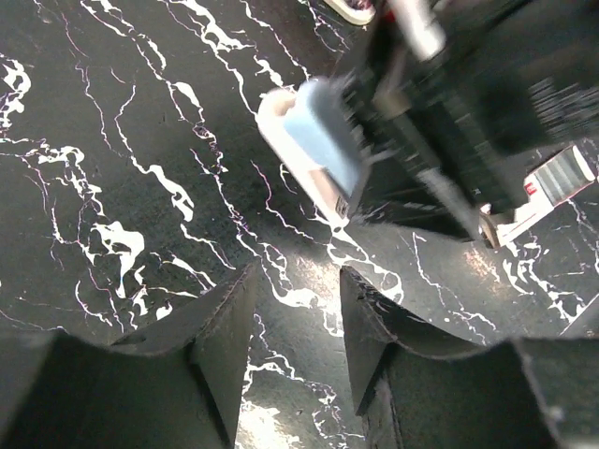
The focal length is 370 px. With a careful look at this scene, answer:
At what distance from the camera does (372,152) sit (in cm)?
14.9

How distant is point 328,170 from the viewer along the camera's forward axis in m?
0.201

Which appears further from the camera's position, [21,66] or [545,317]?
[545,317]

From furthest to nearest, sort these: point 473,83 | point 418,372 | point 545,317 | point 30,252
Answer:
point 545,317 → point 30,252 → point 473,83 → point 418,372

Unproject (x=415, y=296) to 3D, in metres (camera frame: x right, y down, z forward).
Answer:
(0.096, 0.058, 0.307)

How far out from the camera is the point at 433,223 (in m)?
0.182

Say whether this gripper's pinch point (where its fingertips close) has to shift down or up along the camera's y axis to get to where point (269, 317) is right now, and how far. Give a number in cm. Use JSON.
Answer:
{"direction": "down", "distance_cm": 5.0}

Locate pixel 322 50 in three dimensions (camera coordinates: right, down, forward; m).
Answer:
(0.019, -0.158, 0.325)

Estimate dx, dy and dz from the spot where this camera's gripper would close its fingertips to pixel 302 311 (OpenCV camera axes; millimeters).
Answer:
(3, 46, 140)

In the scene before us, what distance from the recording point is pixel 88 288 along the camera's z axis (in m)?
0.263

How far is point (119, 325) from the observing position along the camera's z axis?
26.3 centimetres

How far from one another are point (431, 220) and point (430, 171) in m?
0.051

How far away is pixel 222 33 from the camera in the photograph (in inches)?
12.23

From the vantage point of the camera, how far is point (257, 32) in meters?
0.317

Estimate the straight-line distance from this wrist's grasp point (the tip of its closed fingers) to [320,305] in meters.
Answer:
0.150

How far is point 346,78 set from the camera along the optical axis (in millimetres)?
117

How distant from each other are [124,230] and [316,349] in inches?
6.81

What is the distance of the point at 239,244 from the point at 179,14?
20.2cm

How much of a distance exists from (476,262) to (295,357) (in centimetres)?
18.0

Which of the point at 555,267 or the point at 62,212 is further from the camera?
the point at 555,267

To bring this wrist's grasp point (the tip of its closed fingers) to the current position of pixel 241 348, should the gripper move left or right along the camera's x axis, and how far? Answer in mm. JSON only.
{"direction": "left", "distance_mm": 18}

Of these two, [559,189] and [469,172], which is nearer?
[469,172]

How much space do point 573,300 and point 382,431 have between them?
0.345m

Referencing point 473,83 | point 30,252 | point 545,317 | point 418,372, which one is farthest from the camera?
point 545,317

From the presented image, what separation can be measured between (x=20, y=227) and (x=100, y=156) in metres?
0.076

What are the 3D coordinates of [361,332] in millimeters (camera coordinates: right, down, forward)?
(18, 31, 106)

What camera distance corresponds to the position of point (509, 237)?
0.320 metres
